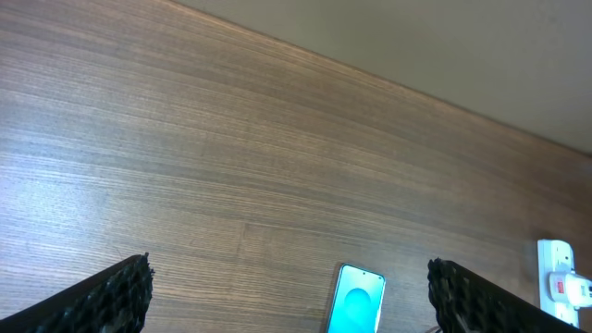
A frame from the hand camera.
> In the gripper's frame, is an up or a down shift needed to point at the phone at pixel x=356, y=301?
Down.
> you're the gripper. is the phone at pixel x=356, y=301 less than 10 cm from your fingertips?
No.
